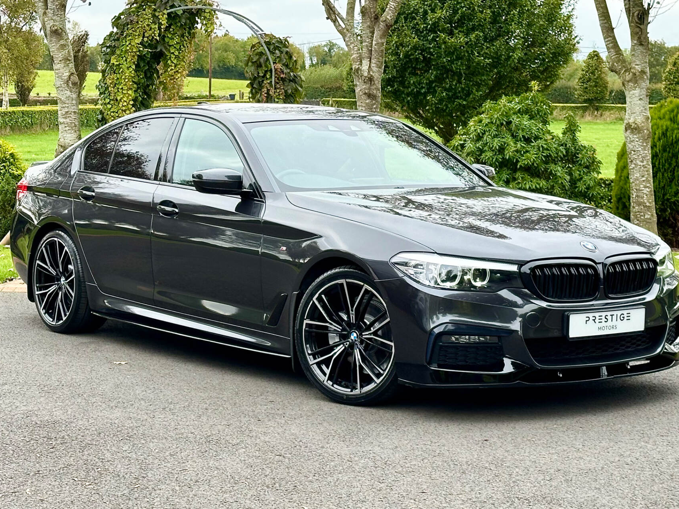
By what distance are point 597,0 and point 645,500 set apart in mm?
10292

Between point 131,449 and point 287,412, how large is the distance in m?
1.00

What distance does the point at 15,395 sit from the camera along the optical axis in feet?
20.6

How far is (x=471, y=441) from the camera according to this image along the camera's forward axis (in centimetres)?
521

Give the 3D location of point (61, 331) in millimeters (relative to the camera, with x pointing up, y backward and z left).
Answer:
(-607, -8177, 2191)

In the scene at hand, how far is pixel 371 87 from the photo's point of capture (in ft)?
49.9

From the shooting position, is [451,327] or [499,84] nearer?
[451,327]

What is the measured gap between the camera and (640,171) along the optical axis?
43.1 feet

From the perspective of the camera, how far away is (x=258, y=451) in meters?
5.06

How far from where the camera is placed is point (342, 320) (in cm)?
591

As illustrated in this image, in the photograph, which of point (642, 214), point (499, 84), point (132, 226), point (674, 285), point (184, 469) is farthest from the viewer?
point (499, 84)

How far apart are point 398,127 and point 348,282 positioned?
2282 mm

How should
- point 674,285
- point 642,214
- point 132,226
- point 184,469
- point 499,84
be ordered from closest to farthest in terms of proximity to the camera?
point 184,469 → point 674,285 → point 132,226 → point 642,214 → point 499,84

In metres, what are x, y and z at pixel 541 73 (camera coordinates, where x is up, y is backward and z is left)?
(7.25, -41.40, -8.12)

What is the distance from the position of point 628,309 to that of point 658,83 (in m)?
78.2

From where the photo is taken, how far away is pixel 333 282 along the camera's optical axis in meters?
5.88

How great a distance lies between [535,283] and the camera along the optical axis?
5.37 meters

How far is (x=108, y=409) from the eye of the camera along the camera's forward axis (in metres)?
5.93

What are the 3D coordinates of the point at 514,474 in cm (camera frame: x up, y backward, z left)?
(-99, -465, -79)

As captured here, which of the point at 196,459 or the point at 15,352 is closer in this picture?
the point at 196,459

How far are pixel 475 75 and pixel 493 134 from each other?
25564 mm

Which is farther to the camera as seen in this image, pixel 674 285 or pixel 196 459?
pixel 674 285

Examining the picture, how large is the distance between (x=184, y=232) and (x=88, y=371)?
1.14m
